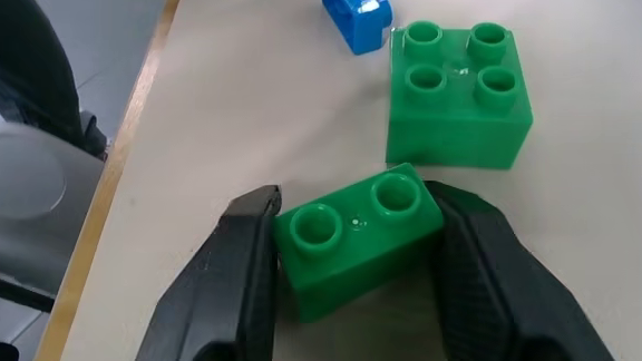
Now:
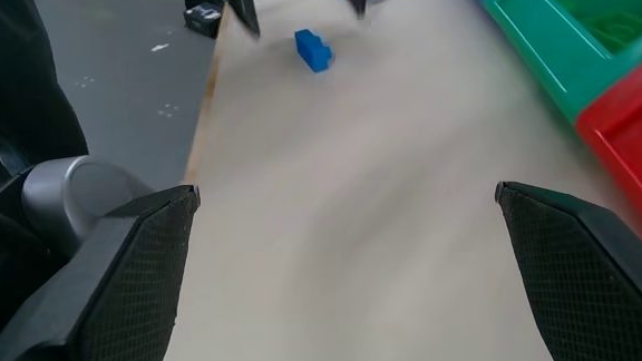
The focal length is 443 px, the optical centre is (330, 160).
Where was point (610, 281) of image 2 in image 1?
on the gripper
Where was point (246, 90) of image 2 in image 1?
[217, 76]
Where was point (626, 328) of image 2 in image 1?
on the gripper
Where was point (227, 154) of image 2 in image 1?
[154, 242]
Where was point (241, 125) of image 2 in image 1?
[194, 162]
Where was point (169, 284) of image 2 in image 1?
on the gripper
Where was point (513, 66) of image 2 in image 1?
out of view
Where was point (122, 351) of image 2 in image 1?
on the gripper
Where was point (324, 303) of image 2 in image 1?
out of view
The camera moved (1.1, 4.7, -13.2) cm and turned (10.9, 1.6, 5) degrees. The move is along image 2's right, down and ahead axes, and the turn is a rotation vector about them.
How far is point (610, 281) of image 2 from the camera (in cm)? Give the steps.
Match in image 1: it moves with the camera, so can't triangulate
Estimated depth ~ 6.5 cm
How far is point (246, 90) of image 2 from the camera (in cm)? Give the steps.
Match in image 1: (217, 76)
Lens distortion: small
Corrected for the turn = (217, 76) rotated by (-10.9, -1.6, -5) degrees = (202, 171)
Parallax in y = 171 - 90 = 81 px
Pixels from centre = 171 - 160 = 11 px
Depth = (focal length * move down - pixels from centre * move ahead) / parallax = (443 * 4.7 - 11 * (-13.2)) / 81 = (2082.1 - (-145.2)) / 81 = 2227.3 / 81 = 27.5 cm
